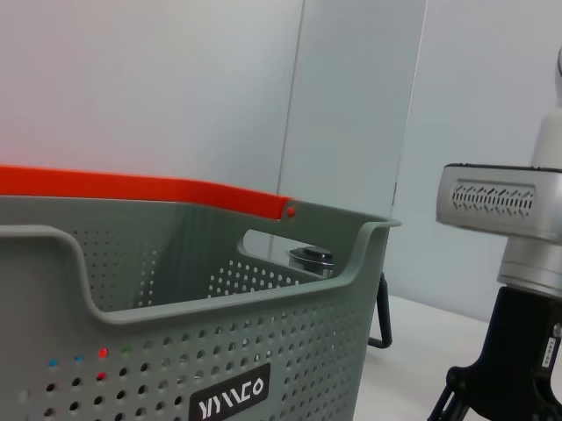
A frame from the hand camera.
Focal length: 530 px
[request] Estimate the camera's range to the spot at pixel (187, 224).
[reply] 54.2 cm
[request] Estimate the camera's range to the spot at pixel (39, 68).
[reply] 43.2 cm
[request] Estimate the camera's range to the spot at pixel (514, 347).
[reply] 36.3 cm
